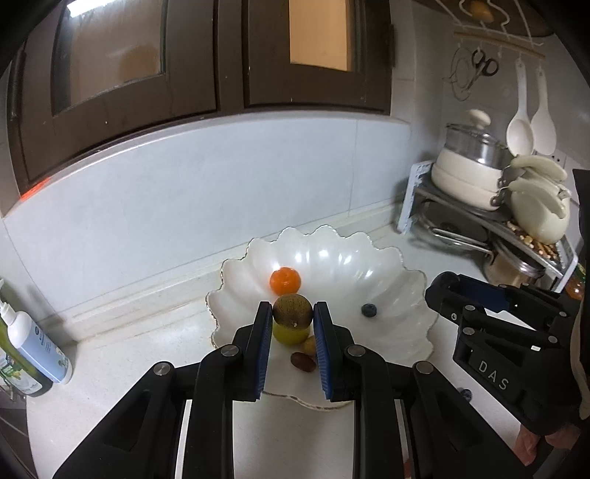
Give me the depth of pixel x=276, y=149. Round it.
30 cm.
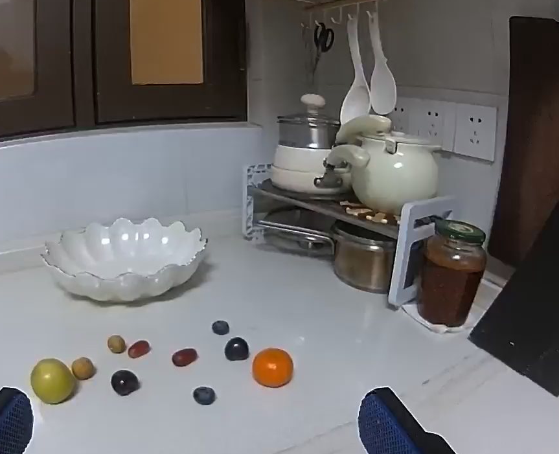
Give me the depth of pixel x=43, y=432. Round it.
30 cm.
